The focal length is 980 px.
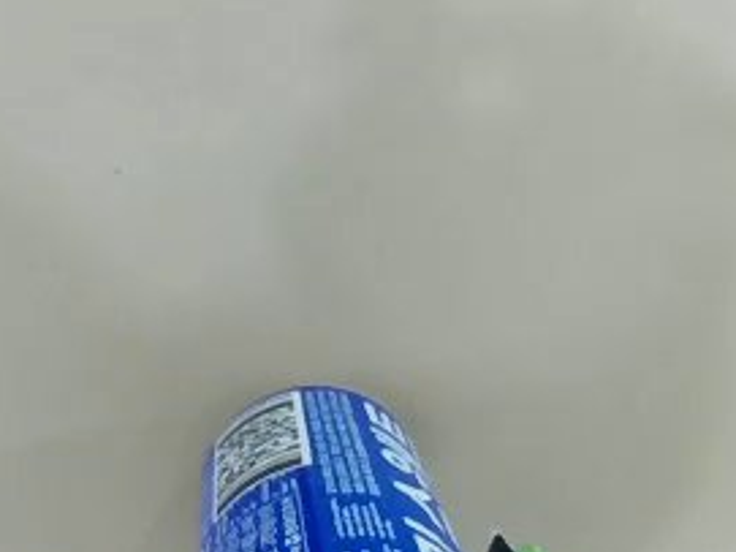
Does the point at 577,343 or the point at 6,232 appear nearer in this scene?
the point at 6,232

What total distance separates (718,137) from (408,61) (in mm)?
77

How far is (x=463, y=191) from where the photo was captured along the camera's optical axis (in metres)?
0.218

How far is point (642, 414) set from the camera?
239mm

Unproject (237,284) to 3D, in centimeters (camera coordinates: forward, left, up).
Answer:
(21.6, 2.9, -0.2)

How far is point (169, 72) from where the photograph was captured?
0.203 m

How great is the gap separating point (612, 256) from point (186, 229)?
0.324ft

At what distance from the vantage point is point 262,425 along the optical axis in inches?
7.80

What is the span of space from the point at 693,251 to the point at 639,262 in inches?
0.58

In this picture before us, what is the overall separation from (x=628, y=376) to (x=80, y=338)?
5.18 inches

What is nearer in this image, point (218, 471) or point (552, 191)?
point (218, 471)

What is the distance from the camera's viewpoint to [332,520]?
6.04 inches

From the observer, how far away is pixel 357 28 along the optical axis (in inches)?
8.13

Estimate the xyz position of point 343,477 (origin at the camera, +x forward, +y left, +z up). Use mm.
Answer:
(168, 4, -35)

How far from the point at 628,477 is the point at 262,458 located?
0.108 metres

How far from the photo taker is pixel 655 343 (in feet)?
0.770

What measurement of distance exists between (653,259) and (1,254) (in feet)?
0.495

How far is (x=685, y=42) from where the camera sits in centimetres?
21.7

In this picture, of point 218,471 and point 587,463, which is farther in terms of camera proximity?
point 587,463

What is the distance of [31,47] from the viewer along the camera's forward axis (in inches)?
7.76

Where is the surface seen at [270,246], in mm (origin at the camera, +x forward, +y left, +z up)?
(215, 21, 7)
